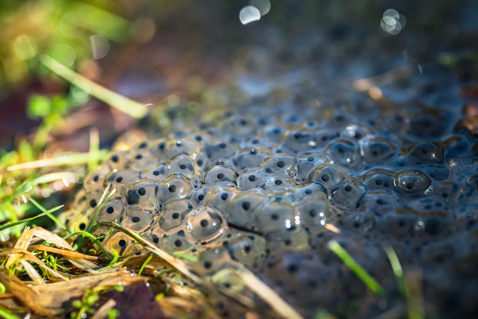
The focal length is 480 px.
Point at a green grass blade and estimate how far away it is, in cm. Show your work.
Location: (96, 88)
Edge pixels: (39, 58), (144, 114)
Size in the image = √((144 - 39)² + (114 - 58)²) = 119 px
Real size ≈ 4.2 cm
Distance from the camera = focal length × real size / size in the image = 480 × 4.2 / 119 = 16.9 cm
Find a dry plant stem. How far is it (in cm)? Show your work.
Location: (178, 263)
Edge pixels: (103, 221), (253, 306)
Size in the image = √((253 - 103)² + (306 - 221)²) = 172 px
Real size ≈ 3.6 cm
Distance from the camera = focal length × real size / size in the image = 480 × 3.6 / 172 = 10.0 cm
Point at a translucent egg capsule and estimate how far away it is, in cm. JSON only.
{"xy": [379, 202], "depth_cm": 10.8}
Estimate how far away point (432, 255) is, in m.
0.10
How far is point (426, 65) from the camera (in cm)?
15.8
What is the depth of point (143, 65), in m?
0.19
